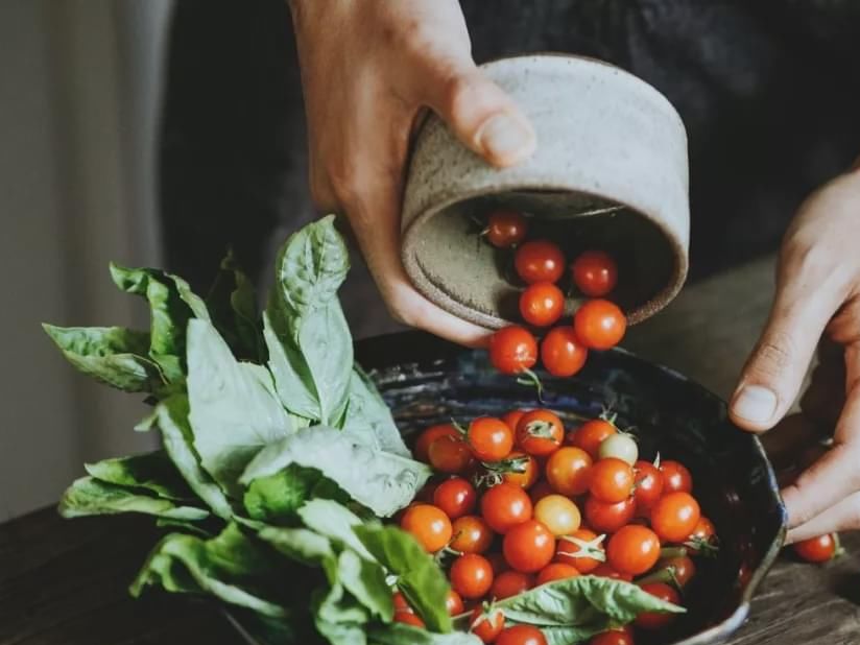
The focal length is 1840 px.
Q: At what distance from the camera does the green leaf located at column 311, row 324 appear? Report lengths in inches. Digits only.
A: 32.8
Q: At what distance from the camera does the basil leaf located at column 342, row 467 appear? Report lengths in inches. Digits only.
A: 31.2
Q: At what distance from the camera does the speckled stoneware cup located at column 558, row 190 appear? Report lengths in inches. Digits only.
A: 33.0
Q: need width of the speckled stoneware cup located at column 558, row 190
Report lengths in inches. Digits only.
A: 4.9
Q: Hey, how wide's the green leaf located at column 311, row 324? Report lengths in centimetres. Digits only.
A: 3.7
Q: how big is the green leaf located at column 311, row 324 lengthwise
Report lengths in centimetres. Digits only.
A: 8.8
